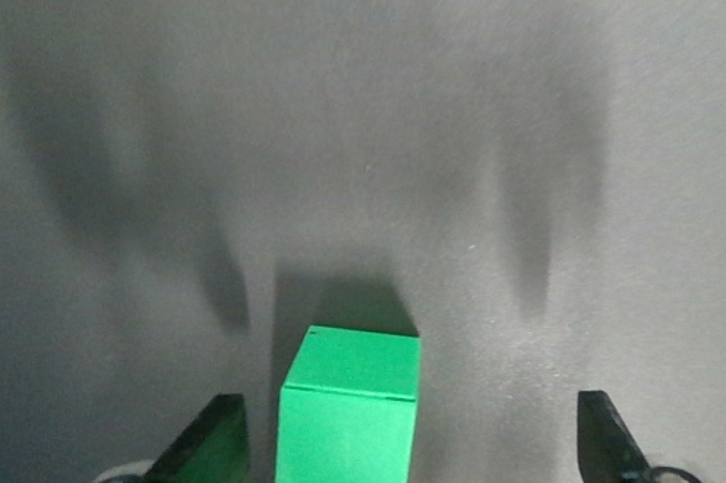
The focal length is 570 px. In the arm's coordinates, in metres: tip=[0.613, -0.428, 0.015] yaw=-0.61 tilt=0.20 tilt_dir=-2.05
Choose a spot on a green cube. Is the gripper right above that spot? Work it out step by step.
Green cube: at (349, 417)
Spot straight below the gripper: (413, 430)
Error right in the picture: about -0.015 m
Error up in the picture: about 0.018 m
Picture right, in the arm's axes = (cos(yaw), sin(yaw)) = (cos(-0.61), sin(-0.61)) = (0.820, -0.573)
Picture up, in the arm's axes = (-sin(yaw), cos(yaw)) = (0.573, 0.820)
Move = error right * picture right + error up * picture up = -0.015 * (0.820, -0.573) + 0.018 * (0.573, 0.820) = (-0.002, 0.023) m
Goal = tip + move = (0.613, -0.428) + (-0.002, 0.023) = (0.611, -0.405) m
Length of the move = sqrt((-0.002)^2 + 0.023^2) = 0.023 m
Lined up (within 0.02 m)? 0.023 >= 0.02, so no
